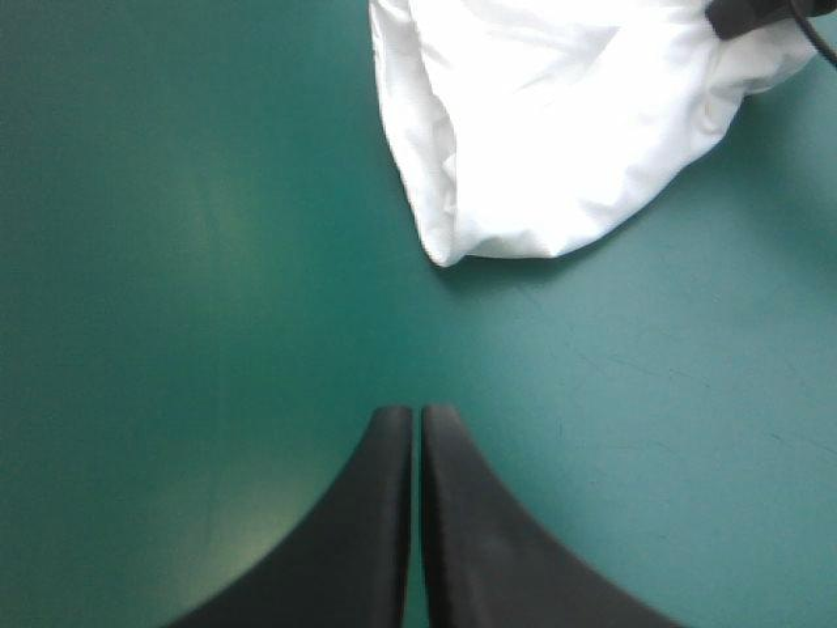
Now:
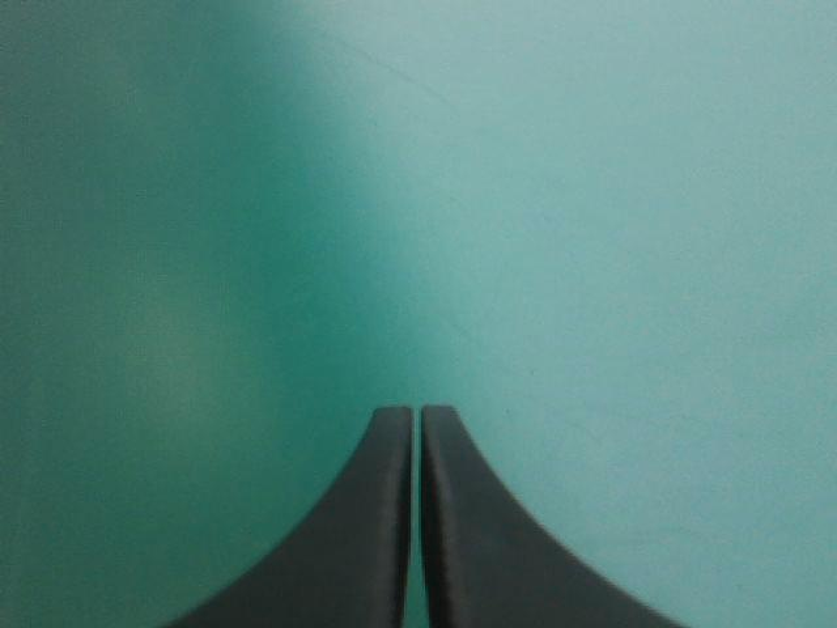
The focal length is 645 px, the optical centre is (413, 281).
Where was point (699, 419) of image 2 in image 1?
[684, 369]
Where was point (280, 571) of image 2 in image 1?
on the gripper
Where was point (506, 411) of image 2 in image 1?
[556, 351]
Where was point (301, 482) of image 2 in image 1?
[414, 382]
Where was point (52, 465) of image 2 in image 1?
[242, 353]
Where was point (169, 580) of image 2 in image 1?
[327, 434]
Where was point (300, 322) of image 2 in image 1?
[413, 272]
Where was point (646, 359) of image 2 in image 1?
[656, 325]
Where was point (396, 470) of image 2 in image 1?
on the gripper
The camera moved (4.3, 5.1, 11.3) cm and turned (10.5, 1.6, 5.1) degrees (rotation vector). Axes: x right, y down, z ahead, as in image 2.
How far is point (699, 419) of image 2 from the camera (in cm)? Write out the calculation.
Same point in image 1: (684, 369)
Lens distortion: small
Without the rotation = (684, 369) rotated by (-10.5, -1.6, -5.1) degrees = (685, 467)
Parallax in y = 467 − 419 = 48 px
Pixels from centre = 467 − 281 = 186 px
Depth = (focal length × move down − pixels from centre × move ahead) ÷ parallax = (645 × 5.1 − 186 × 11.3) ÷ 48 = (3289.5 − 2101.8) ÷ 48 = 1187.7 ÷ 48 = 24.7 cm
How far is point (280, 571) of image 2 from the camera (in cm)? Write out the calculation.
Same point in image 1: it moves with the camera, so can't triangulate
Estimated depth ≈ 6.8 cm
